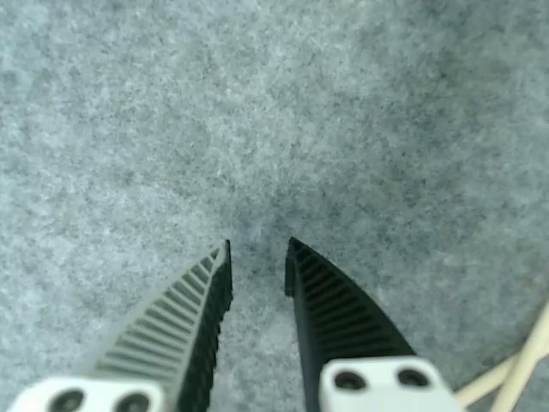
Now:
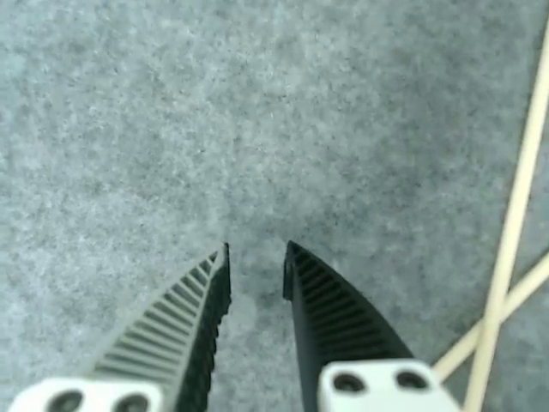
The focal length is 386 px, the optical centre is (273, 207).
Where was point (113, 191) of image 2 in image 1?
[146, 184]
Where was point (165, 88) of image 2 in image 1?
[218, 70]
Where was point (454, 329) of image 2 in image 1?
[482, 361]
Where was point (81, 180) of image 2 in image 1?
[110, 168]
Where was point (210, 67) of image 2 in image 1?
[274, 50]
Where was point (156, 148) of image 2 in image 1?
[200, 140]
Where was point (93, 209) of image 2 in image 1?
[121, 200]
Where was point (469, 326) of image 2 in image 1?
[499, 361]
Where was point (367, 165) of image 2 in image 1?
[434, 188]
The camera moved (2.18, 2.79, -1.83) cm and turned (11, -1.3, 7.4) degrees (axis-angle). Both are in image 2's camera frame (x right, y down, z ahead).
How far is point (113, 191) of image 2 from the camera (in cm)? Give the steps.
Same point in image 1: (146, 184)
Lens distortion: small
Without the rotation = (146, 184) rotated by (-11, 1.3, -7.4) degrees = (157, 274)
Disparity in y = 274 − 191 = 83 px
Pixels from centre = 274 − 207 = 67 px
Depth = (focal length × move down − pixels from centre × move ahead) ÷ disparity = (386 × 2.79 − 67 × (-1.83)) ÷ 83 = (1076.94 − (-122.61)) ÷ 83 = 1199.55 ÷ 83 = 14.5 cm
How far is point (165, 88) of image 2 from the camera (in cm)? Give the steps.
Same point in image 1: (218, 70)
Lens distortion: small
Without the rotation = (218, 70) rotated by (-11, 1.3, -7.4) degrees = (218, 156)
Disparity in y = 156 − 88 = 68 px
Pixels from centre = 156 − 207 = -51 px
Depth = (focal length × move down − pixels from centre × move ahead) ÷ disparity = (386 × 2.79 − (-51) × (-1.83)) ÷ 68 = (1076.94 − 93.33) ÷ 68 = 983.61 ÷ 68 = 14.5 cm
